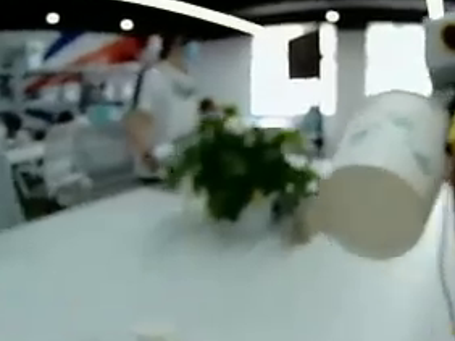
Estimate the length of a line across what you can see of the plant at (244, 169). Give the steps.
Real size ≈ 26.0 cm
Edges: (226, 220), (260, 128)
Size in pixels = √((260 - 226)² + (220 - 128)²) = 98 px
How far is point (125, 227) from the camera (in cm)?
100.4
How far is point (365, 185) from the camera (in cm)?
13.4
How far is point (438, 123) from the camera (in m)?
0.15
